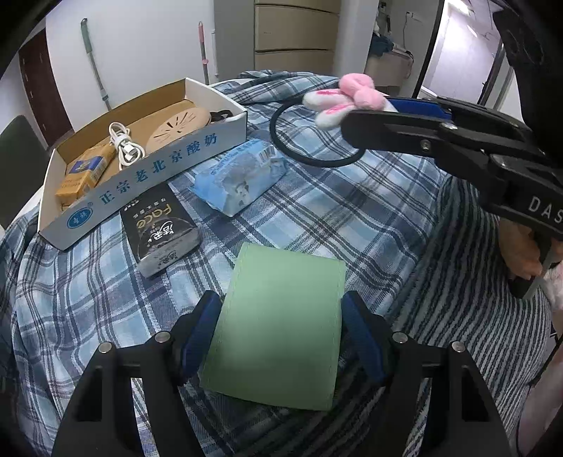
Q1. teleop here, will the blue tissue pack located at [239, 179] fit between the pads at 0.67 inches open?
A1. No.

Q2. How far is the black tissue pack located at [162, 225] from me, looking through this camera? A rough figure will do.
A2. 5 inches.

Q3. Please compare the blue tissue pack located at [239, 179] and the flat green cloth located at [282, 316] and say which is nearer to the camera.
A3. The flat green cloth.

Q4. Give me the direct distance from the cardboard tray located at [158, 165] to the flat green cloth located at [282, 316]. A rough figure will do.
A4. 6 inches.

